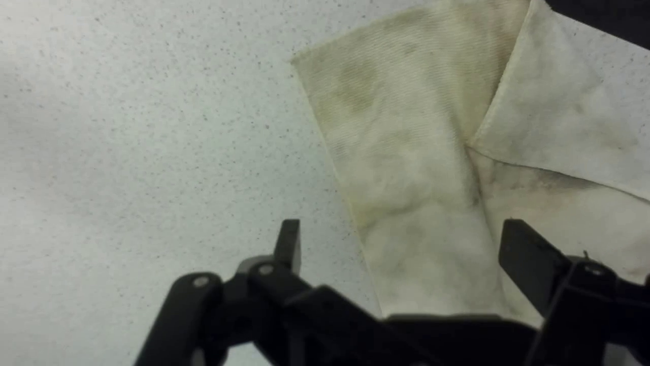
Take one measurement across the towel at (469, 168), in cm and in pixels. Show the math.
Actual size ~ 21.8 cm
Opposite edges: (350, 212), (622, 113)
Apparent size = sqrt((622 - 350)**2 + (212 - 113)**2) = 289 px
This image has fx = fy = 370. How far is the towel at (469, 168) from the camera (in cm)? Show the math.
Distance from the camera = focal length * actual size / apparent size = 370 * 21.8 / 289 = 27.9 cm
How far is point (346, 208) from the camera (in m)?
0.32
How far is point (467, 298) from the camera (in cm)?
34.8
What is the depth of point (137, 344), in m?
0.39
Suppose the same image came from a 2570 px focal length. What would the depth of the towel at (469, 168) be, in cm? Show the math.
Distance from the camera = focal length * actual size / apparent size = 2570 * 21.8 / 289 = 193.9 cm
